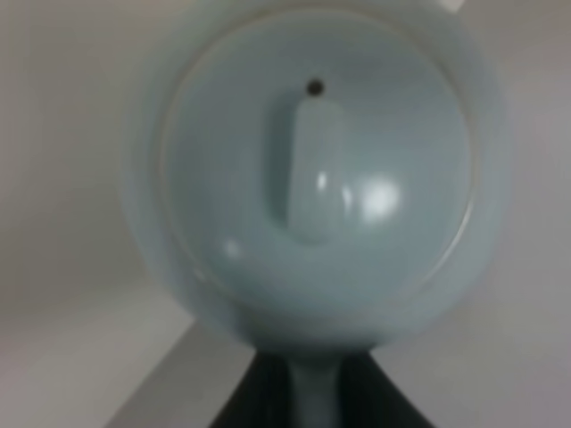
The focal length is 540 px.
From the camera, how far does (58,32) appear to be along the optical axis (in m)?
0.153

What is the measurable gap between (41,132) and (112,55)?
1.29 inches

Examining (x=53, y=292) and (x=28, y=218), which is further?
(x=53, y=292)

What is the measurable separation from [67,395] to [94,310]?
0.052 m

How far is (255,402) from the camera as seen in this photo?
3.55 inches

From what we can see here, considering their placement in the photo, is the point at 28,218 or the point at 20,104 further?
the point at 28,218

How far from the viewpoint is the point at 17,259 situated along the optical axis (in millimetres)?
196

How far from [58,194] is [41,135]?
26mm

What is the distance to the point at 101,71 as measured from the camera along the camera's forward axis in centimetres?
16.9

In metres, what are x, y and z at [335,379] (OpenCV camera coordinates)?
(0.010, 0.032, 0.105)

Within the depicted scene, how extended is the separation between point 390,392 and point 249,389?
0.024 m

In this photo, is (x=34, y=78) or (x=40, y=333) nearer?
(x=34, y=78)

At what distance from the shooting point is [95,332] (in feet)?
0.808

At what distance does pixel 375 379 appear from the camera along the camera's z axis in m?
0.097

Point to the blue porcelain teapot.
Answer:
(313, 169)

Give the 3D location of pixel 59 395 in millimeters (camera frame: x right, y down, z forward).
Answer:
(-105, 83, 255)

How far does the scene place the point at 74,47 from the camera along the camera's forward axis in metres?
0.159

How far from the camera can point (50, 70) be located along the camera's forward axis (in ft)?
0.521
